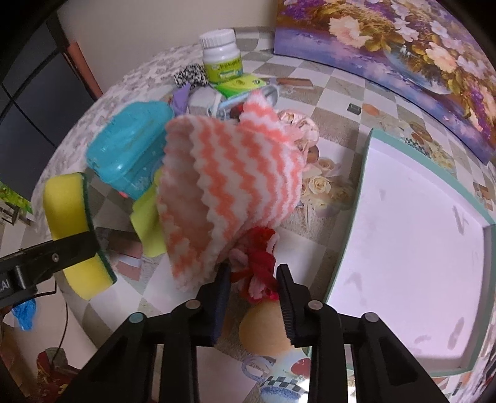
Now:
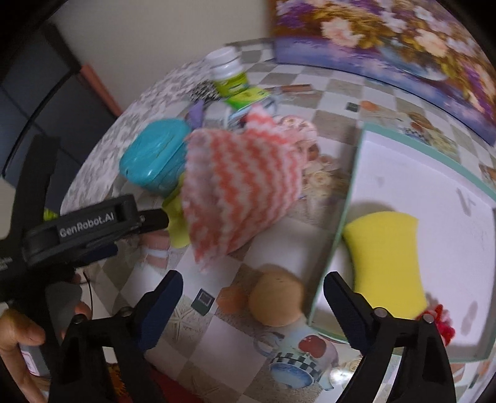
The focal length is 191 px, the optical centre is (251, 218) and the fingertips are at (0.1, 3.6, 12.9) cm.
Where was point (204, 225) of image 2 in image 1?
[185, 235]
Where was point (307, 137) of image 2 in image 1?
[307, 137]
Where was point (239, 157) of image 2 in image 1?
[233, 154]
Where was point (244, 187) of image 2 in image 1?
[238, 191]
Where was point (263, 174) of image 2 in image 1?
[262, 177]
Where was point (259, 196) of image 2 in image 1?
[255, 203]
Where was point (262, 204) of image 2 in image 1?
[258, 214]
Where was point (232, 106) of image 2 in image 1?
[223, 94]
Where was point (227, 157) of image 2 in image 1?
[218, 152]
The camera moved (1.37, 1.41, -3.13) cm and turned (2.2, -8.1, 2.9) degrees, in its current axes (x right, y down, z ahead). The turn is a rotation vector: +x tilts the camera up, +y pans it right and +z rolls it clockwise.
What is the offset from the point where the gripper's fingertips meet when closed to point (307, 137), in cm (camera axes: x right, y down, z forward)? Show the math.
Match in image 1: (307, 137)
Lens distortion: small
Corrected for the turn = (307, 137) rotated by (-2.2, 8.1, -2.9) degrees = (332, 138)
Disparity in x = 332 − 307 = 25 px
Pixels from centre = 332 − 251 = 81 px
Depth = (focal length × move right − pixels from centre × move ahead) ÷ disparity = (191 × 1.37 − 81 × (-3.13)) ÷ 25 = (261.67 − (-253.53)) ÷ 25 = 515.2 ÷ 25 = 20.6 cm
Right of the camera ≈ 6.7 cm
Down from the camera ≈ -9.6 cm
From the fingertips = (right, down, depth) − fingertips = (6.7, -9.6, 20.6) − (0.1, 3.6, 12.9) = (6.6, -13.2, 7.7) cm
Between the fingers? no
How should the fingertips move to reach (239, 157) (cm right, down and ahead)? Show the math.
Match in image 1: (233, 154)
Lens distortion: small
Corrected for the turn = (233, 154) rotated by (-2.2, 8.1, -2.9) degrees = (257, 163)
Disparity in x = 257 − 239 = 18 px
Pixels from centre = 257 − 251 = 6 px
Depth = (focal length × move right − pixels from centre × move ahead) ÷ disparity = (191 × 1.37 − 6 × (-3.13)) ÷ 18 = (261.67 − (-18.78)) ÷ 18 = 280.45 ÷ 18 = 15.6 cm
Right of the camera ≈ -1.0 cm
Down from the camera ≈ -5.2 cm
From the fingertips = (right, down, depth) − fingertips = (-1.0, -5.2, 15.6) − (0.1, 3.6, 12.9) = (-1.1, -8.8, 2.7) cm
Between the fingers? no
